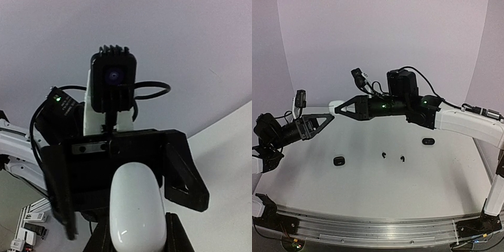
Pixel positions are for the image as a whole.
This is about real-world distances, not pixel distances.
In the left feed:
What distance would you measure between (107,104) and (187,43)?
1.332 feet

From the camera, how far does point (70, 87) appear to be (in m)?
0.524

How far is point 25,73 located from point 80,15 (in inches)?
8.14

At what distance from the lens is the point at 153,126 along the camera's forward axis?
0.615 metres

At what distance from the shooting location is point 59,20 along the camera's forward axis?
17.02 inches

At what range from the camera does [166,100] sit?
1.875 feet

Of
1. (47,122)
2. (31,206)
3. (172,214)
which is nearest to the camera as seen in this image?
(172,214)

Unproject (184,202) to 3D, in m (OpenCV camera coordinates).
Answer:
(0.049, 0.065, 0.162)

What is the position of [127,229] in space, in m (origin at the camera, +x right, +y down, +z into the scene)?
(0.000, 0.037, 0.068)

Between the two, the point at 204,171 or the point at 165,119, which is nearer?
the point at 204,171

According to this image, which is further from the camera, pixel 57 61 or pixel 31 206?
pixel 31 206

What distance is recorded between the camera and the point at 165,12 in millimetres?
442

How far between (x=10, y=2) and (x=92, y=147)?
45.6cm

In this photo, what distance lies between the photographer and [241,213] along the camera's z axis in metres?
0.369

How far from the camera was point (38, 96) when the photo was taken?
533 mm

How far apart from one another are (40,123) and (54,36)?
30.7 centimetres

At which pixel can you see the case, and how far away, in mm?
(136, 211), 74 mm

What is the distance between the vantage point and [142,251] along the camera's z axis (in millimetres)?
63
